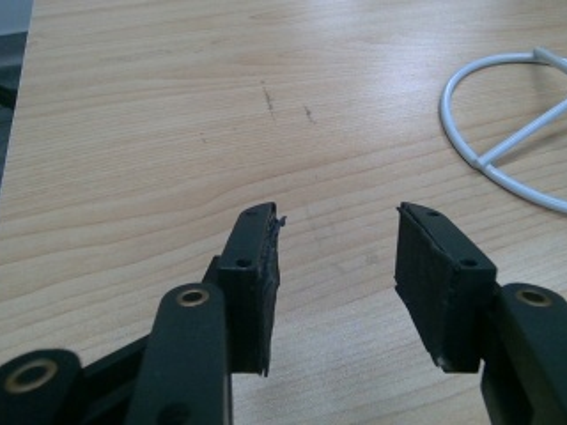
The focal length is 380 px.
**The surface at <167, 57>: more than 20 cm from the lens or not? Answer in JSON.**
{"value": true}

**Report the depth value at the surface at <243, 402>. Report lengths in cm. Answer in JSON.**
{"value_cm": 13.7}

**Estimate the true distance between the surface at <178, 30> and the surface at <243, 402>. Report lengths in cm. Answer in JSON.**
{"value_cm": 25.4}

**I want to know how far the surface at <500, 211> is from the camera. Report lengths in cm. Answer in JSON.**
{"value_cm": 18.3}

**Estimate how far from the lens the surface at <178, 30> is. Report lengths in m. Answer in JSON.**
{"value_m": 0.280}

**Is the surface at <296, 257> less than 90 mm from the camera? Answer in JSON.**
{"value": false}

